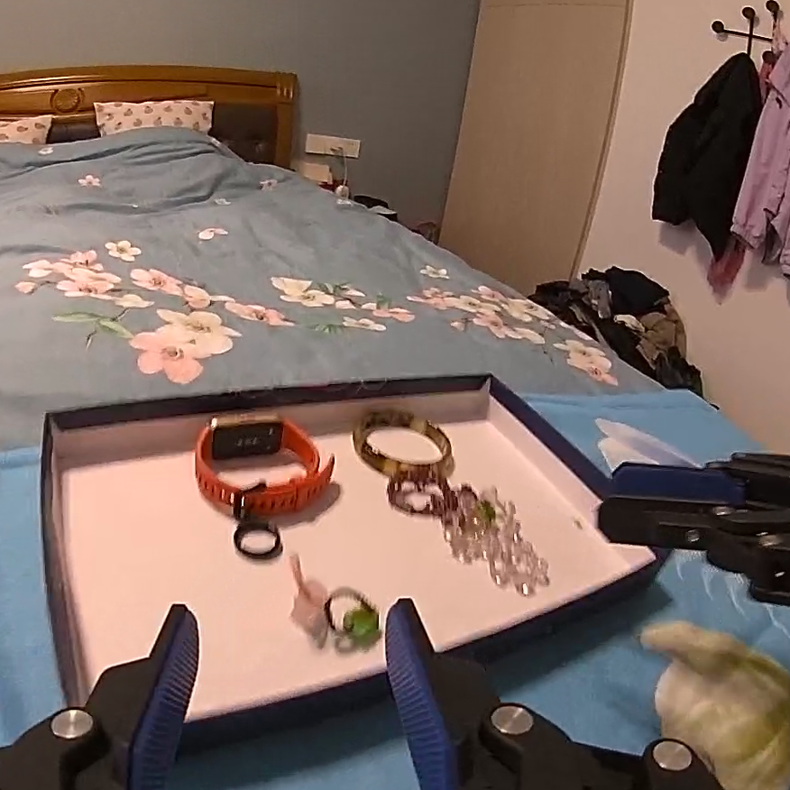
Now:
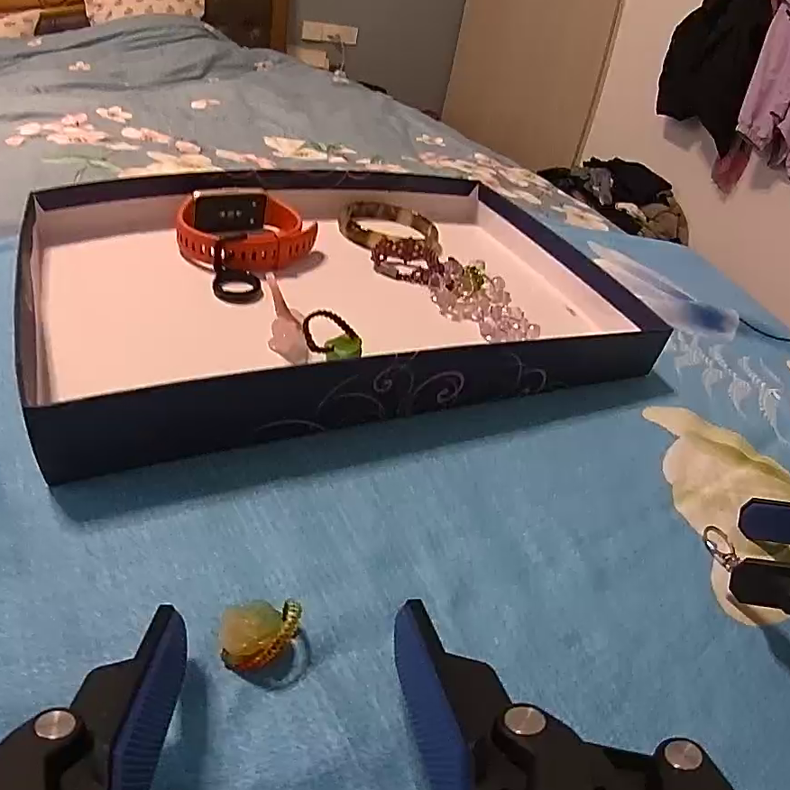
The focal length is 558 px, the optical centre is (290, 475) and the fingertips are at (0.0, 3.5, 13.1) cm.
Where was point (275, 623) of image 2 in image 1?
out of view
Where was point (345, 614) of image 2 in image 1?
out of view
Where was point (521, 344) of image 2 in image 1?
[535, 614]
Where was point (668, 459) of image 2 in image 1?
[661, 687]
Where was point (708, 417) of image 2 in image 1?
[703, 622]
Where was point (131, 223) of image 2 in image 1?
[149, 444]
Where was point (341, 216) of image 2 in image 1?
[355, 431]
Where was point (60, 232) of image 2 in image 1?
[78, 453]
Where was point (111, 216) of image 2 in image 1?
[129, 438]
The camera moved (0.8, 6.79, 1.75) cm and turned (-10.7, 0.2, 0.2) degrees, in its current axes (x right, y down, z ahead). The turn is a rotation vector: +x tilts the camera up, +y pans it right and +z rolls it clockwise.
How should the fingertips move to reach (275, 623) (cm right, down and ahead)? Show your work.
Same point in image 1: out of view, so can't triangulate
Estimated depth ≈ 13.3 cm
Right of the camera = (x − centre x) × depth ÷ focal length = (275 − 290) × 13.3 ÷ 558 = -0.4 cm
Down from the camera = (y − centre y) × depth ÷ focal length = (623 − 475) × 13.3 ÷ 558 = 3.5 cm
From the fingertips = (right, down, depth) − fingertips = (-0.4, 3.5, 13.3) − (0.0, 3.5, 13.1) = (-0.4, 0.0, 0.2) cm
Between the fingers? yes
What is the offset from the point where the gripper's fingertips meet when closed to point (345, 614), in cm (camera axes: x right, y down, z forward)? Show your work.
Same point in image 1: out of view, so can't triangulate
Estimated depth ≈ 14.6 cm
Right of the camera = (x − centre x) × depth ÷ focal length = (345 − 290) × 14.6 ÷ 558 = 1.4 cm
Down from the camera = (y − centre y) × depth ÷ focal length = (614 − 475) × 14.6 ÷ 558 = 3.6 cm
From the fingertips = (right, down, depth) − fingertips = (1.4, 3.6, 14.6) − (0.0, 3.5, 13.1) = (1.4, 0.1, 1.5) cm
Between the fingers? maybe
